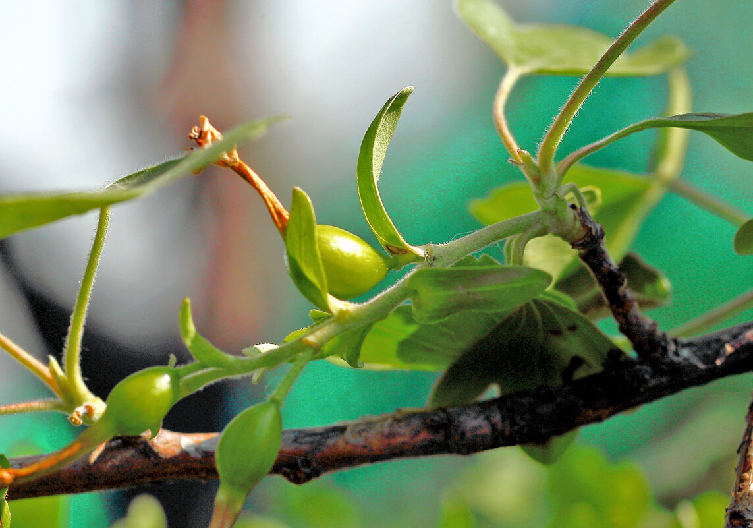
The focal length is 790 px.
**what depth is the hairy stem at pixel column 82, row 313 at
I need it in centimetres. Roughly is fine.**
7 centimetres.

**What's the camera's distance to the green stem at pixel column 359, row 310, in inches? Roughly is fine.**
2 inches.

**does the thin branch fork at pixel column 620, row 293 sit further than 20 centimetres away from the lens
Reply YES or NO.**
NO.

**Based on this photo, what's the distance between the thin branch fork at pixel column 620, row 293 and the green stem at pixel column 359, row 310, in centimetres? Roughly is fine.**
3 centimetres.

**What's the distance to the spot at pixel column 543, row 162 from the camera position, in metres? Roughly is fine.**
0.06 metres.

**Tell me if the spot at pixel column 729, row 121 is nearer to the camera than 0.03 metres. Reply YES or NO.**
NO.

